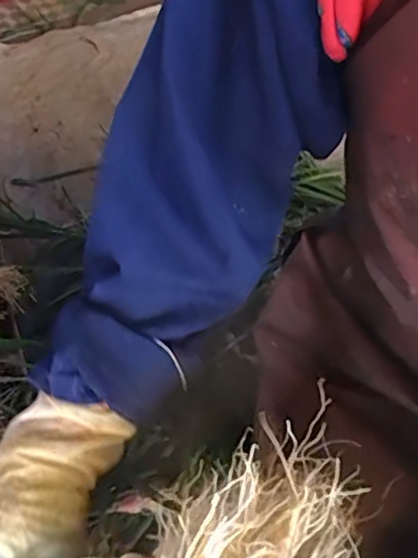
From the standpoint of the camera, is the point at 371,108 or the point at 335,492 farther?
the point at 335,492

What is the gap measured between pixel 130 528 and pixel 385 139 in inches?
19.19

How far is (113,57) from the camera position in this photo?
43.68 inches

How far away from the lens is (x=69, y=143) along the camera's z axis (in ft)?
3.32

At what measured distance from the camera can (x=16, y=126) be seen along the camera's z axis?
3.314ft

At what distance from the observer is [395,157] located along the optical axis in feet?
0.86

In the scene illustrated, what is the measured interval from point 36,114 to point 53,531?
33.44 inches

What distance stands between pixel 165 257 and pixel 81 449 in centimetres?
12.8

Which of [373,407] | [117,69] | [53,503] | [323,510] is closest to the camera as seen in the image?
[323,510]

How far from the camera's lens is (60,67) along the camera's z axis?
3.682ft

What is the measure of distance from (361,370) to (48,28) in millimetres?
1101

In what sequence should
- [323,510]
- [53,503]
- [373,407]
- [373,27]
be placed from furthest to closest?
[373,407], [53,503], [323,510], [373,27]

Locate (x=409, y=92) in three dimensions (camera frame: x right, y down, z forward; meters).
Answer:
(0.079, -0.074, 0.232)

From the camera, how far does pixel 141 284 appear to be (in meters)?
0.37

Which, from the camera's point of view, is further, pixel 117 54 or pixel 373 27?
pixel 117 54

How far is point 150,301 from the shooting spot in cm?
37.5

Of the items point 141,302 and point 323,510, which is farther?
point 141,302

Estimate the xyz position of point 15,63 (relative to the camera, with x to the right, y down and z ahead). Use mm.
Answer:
(-392, -435, 1117)

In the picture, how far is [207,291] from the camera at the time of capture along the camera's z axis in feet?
1.24

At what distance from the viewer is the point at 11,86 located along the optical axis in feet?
3.50

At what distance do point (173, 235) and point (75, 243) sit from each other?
586mm

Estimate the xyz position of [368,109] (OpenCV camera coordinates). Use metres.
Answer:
(0.074, -0.079, 0.270)

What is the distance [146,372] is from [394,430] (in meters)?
0.16
